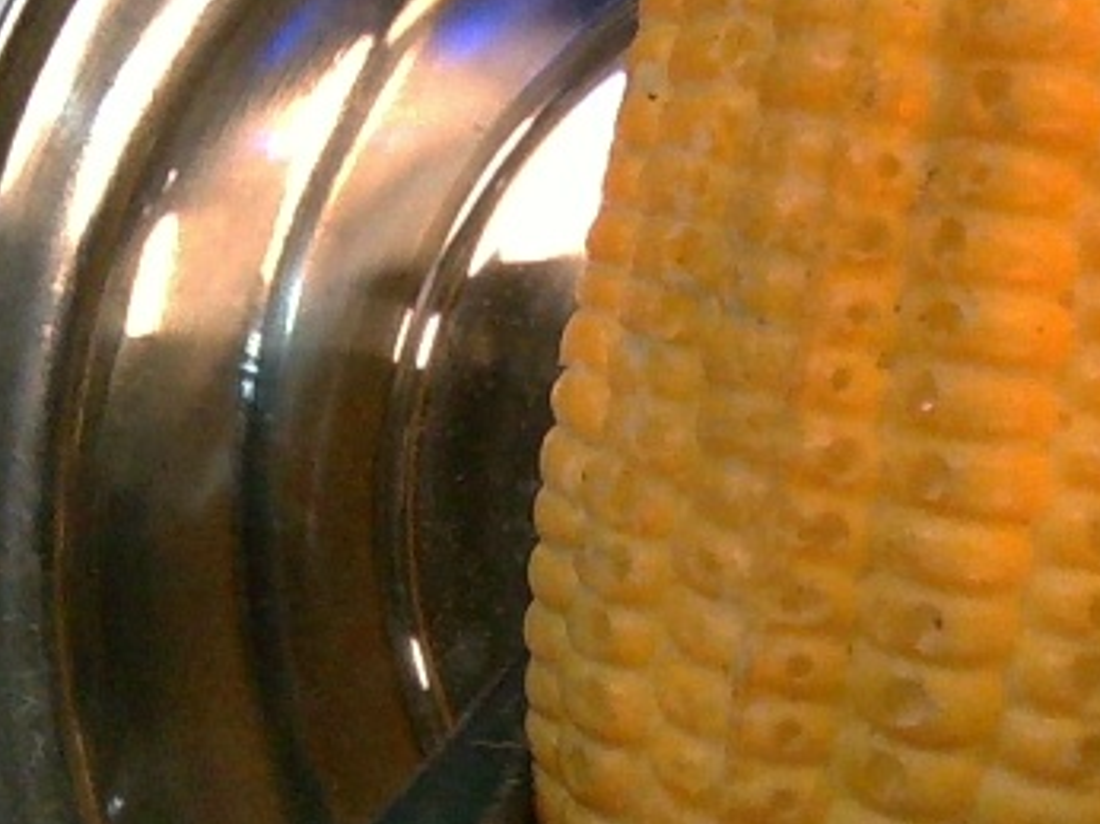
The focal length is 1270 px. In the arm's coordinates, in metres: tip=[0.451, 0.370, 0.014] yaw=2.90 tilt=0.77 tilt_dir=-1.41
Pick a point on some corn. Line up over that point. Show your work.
Corn: at (980, 415)
Spot straight below the gripper: (825, 681)
Offset right in the image ≈ 0.018 m
Offset up in the image ≈ 0.015 m
Image right, in the arm's axes = (cos(yaw), sin(yaw)) = (cos(2.90), sin(2.90)) = (-0.971, 0.239)
Image up, in the arm's axes = (-sin(yaw), cos(yaw)) = (-0.239, -0.971)
Move = offset right × image right + offset up × image up = 0.018 × (-0.971, 0.239) + 0.015 × (-0.239, -0.971) = (-0.021, -0.010) m
Target = tip + move = (0.451, 0.370) + (-0.021, -0.010) = (0.430, 0.360) m
Length of the move = √((-0.021)² + (-0.010)²) = 0.023 m
Lined up before the move (within 0.02 m)? 0.023 ≥ 0.02, so no
